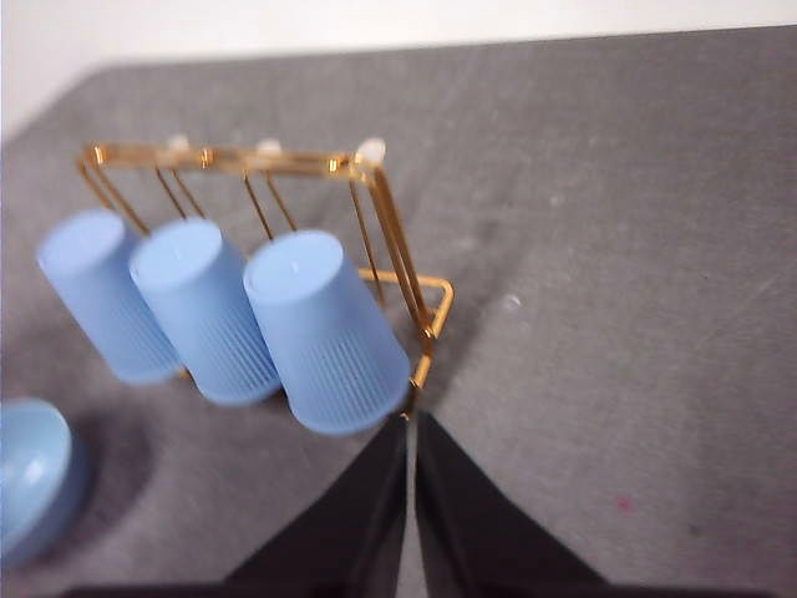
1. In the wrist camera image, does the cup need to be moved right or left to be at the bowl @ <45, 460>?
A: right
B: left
B: left
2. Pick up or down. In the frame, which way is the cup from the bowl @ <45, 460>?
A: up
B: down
A: up
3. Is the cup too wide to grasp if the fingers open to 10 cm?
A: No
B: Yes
A: No
